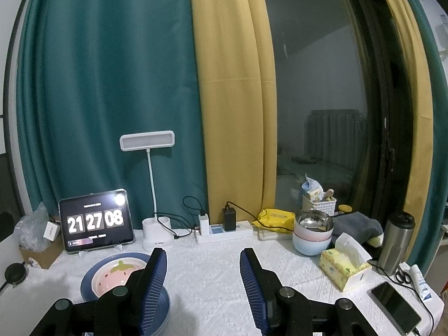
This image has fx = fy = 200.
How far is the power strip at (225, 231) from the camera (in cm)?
65.9
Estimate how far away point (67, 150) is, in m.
0.57
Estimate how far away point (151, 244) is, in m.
0.62
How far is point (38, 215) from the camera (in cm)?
47.8
